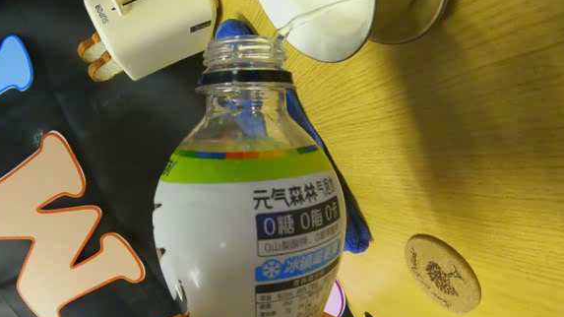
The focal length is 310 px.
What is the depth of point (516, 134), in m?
0.102
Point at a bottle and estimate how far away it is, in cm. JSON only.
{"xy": [246, 200], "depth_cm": 7.3}
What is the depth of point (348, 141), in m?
0.264
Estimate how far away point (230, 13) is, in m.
0.335
